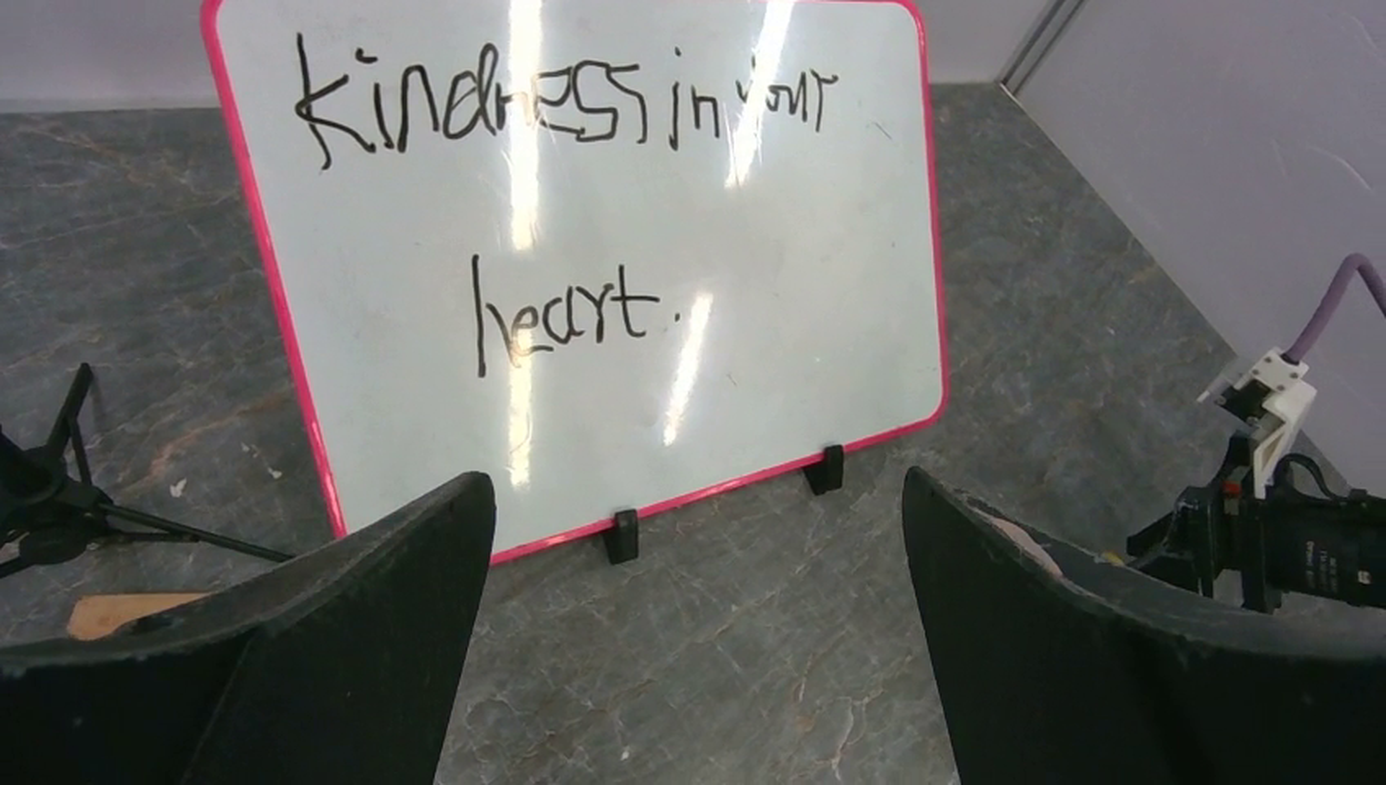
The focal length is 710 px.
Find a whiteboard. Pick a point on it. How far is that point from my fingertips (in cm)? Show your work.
Where the fingertips would meet: pixel (694, 483), depth ~ 14.9 cm
Whiteboard: pixel (589, 195), depth ~ 38.6 cm
Ahead = object depth - fingertip depth = 38.6 - 14.9 = 23.7 cm
Right of the fingertips ~ -6.1 cm
Down from the fingertips ~ -12.7 cm
Total distance = sqrt(ahead**2 + right**2 + down**2) = sqrt(23.7**2 + (-6.1)**2 + (-12.7)**2) = 27.6 cm
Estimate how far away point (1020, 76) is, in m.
0.91
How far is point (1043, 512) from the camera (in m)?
0.55
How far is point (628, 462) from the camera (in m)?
0.42
